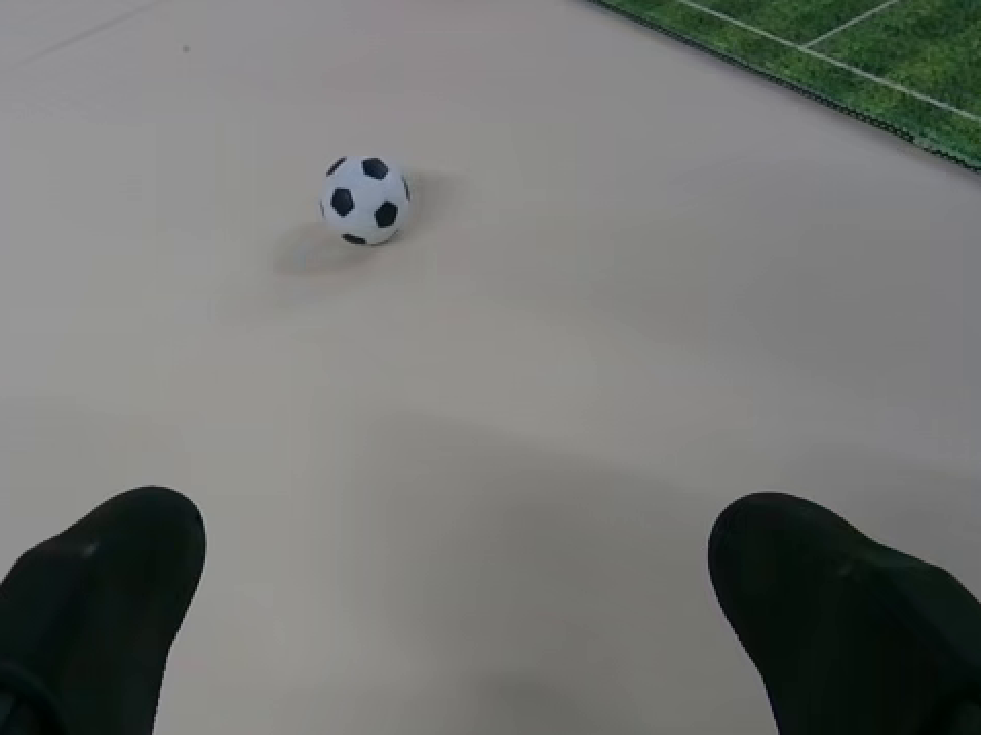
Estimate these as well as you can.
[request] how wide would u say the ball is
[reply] 0.024 metres
